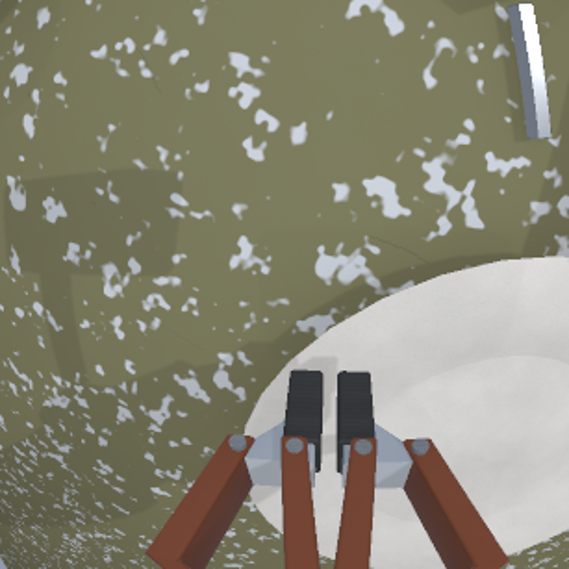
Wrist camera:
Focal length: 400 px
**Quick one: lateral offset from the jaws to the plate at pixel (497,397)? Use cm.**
Taken left-right from the claw, the plate is located 7.2 cm right.

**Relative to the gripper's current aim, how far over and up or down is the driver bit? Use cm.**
The sideways and vertical offset from the gripper's axis to the driver bit is 6.2 cm right and 9.6 cm up.

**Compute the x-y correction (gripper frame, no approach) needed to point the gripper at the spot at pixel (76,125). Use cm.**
Aiming the tool tip at the spot at pixel (76,125) without moving forward requires 9.2 cm left and 8.1 cm up.

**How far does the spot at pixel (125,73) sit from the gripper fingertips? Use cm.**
The Euclidean distance from the gripper fingertips to the spot at pixel (125,73) is 12.7 cm.

